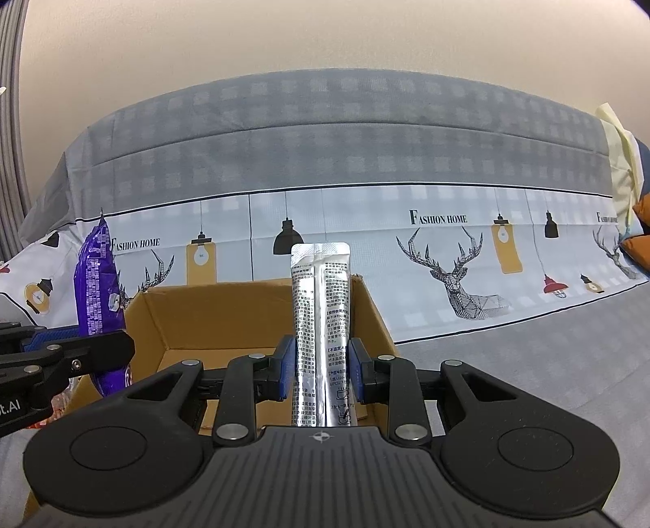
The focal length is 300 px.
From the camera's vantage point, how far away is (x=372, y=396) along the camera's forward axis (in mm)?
91

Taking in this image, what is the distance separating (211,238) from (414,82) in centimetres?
52.8

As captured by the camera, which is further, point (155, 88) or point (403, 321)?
point (155, 88)

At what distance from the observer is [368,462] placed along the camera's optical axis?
0.156 feet

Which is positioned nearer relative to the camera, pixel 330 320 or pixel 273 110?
pixel 330 320

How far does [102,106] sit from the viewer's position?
60.1 centimetres

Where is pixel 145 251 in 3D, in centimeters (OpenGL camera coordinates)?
(-35.7, 4.2, -53.5)

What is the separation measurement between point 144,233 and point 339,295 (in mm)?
537

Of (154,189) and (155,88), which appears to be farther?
(155,88)

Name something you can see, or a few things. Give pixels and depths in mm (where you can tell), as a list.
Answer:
- box floor (228, 358)
- silver stick packet (321, 309): 157 mm

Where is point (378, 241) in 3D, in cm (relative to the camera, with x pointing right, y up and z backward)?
(10.3, 5.8, -56.1)

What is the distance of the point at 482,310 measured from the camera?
0.49 meters

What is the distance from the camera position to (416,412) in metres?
0.06

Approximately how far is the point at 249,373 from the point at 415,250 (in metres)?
0.52

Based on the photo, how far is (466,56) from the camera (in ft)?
1.96

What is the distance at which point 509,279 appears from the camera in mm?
543

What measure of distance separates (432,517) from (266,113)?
624 millimetres

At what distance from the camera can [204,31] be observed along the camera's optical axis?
0.56 meters
